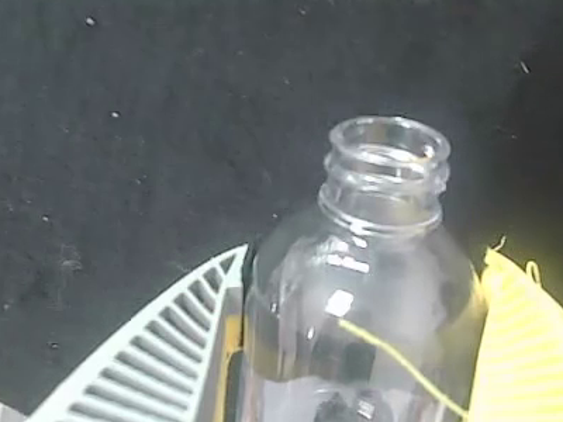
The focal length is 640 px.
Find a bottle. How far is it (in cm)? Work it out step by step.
Pixel: (332, 411)
Edge pixels: (245, 314), (480, 332)
Size in the image = sqrt((480 - 245)^2 + (332 - 314)^2) = 236 px
True size ≈ 4.2 cm
Depth = focal length * true size / size in the image = 640 * 4.2 / 236 = 11.4 cm
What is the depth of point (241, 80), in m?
0.194
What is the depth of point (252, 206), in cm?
20.1
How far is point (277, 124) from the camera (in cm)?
19.3
